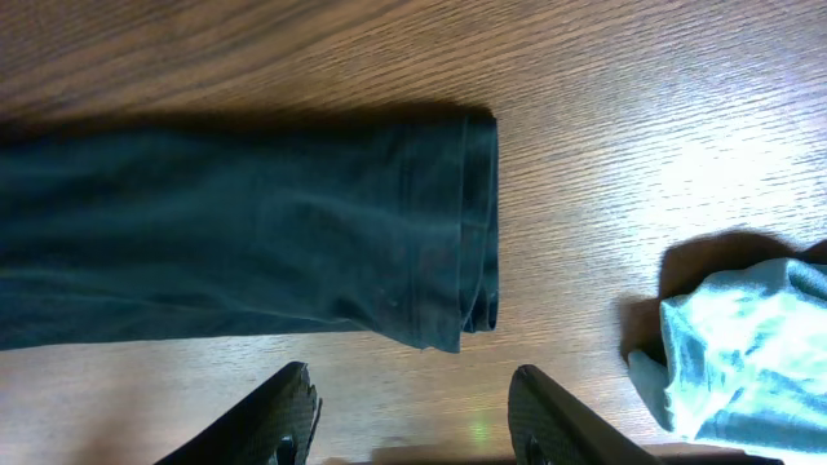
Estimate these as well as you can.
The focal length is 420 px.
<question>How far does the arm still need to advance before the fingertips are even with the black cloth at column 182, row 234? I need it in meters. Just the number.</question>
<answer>0.128</answer>
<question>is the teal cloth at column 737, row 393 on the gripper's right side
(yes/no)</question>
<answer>Yes</answer>
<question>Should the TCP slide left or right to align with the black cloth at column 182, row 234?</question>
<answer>left</answer>
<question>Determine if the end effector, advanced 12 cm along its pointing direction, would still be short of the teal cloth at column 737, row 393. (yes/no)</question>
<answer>No</answer>
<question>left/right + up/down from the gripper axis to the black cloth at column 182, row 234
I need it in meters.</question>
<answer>0.121 left / 0.022 down</answer>
